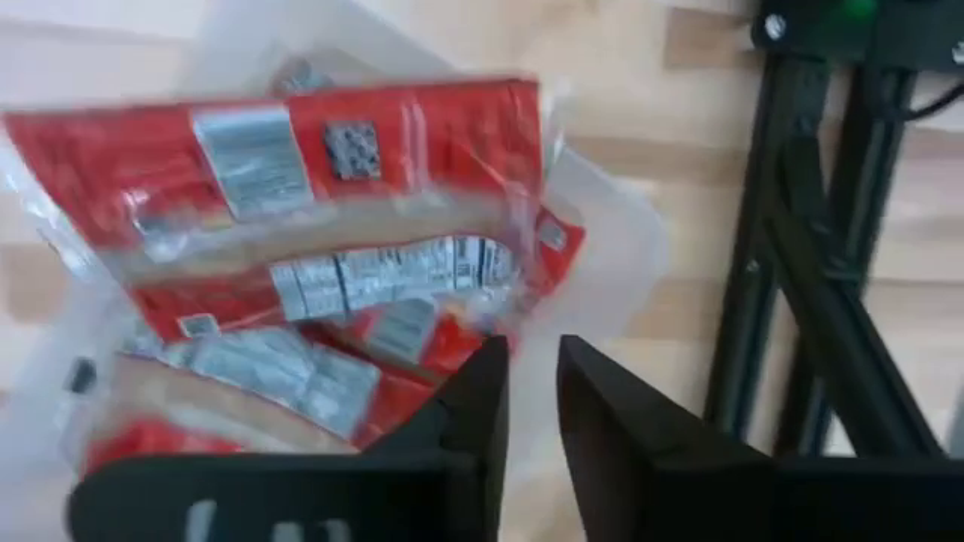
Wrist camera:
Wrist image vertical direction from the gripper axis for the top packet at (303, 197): up
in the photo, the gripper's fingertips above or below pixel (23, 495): above
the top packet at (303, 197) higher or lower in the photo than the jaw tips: higher
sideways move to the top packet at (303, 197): left by 0.07 m
